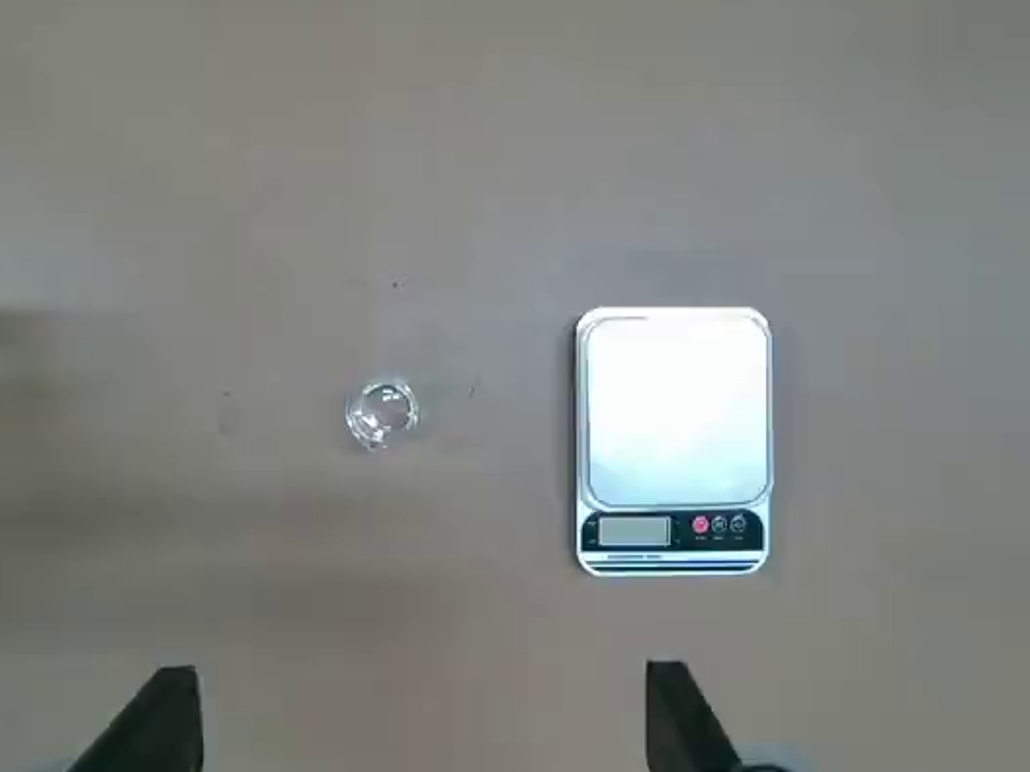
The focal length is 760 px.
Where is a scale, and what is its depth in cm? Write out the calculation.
Pixel: (673, 438)
Edges: (673, 307), (673, 575)
Apparent size = 575 - 307 = 268 px
Real size ~ 20.2 cm
Distance = focal length * real size / apparent size = 760 * 20.2 / 268 = 57.3 cm
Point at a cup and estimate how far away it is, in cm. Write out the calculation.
Pixel: (380, 415)
Edges: (353, 434), (411, 392)
Apparent size = sqrt((411 - 353)**2 + (434 - 392)**2) = 72 px
Real size ~ 5.6 cm
Distance = focal length * real size / apparent size = 760 * 5.6 / 72 = 59.1 cm
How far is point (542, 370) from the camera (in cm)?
58.8
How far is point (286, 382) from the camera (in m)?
0.586
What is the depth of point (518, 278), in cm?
58.6
